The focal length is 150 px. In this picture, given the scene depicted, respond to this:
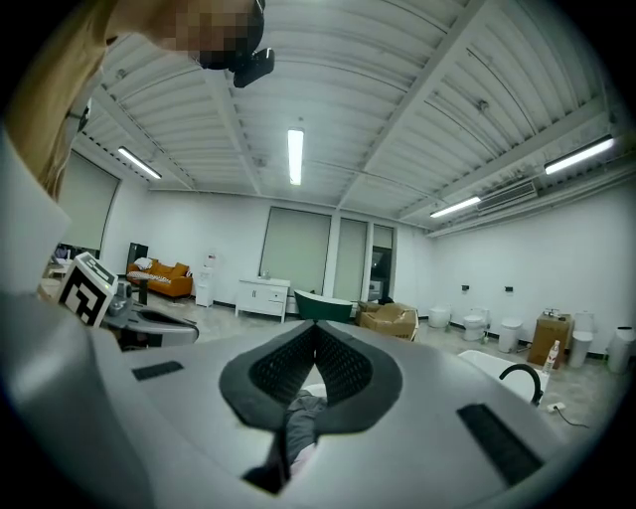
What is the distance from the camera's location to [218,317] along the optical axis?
2.277 meters

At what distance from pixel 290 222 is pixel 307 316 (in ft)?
7.020

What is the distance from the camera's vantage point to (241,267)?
3122 millimetres

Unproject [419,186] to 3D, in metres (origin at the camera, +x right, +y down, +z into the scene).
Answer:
(1.885, -1.153, 2.354)

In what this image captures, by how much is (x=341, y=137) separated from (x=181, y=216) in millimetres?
4033

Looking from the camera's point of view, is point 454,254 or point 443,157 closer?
point 443,157

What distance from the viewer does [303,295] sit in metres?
2.689

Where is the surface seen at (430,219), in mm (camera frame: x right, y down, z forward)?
(3071, -800, 3493)

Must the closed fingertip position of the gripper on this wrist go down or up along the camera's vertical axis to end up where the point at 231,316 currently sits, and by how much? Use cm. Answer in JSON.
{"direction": "down", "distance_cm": 124.0}

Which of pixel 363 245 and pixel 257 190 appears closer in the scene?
pixel 257 190

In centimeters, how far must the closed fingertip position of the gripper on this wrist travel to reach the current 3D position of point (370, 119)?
205.0

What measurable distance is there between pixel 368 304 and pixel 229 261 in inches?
124.13

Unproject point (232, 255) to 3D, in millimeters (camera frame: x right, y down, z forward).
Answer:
(-1946, 169, 3114)

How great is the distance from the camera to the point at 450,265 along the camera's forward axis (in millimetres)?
3199

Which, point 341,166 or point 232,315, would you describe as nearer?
point 341,166

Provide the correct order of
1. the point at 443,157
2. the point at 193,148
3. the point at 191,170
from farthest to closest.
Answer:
the point at 191,170, the point at 193,148, the point at 443,157

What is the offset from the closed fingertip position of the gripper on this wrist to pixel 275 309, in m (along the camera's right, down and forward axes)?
(-0.800, 1.111, 2.571)

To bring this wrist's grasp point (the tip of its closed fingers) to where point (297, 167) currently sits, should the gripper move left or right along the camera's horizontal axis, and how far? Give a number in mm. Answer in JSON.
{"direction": "left", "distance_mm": 281}

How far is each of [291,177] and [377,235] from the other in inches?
105.85

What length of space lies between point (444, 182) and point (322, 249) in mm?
2863

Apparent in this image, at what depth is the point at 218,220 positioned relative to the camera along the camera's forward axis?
314.2cm

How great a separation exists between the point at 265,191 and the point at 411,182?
9.833 feet

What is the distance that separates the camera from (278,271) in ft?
10.935

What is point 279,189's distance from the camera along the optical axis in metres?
3.211

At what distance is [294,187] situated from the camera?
3092mm

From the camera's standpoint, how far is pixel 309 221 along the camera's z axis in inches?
141.46

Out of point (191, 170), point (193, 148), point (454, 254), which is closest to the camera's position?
point (193, 148)
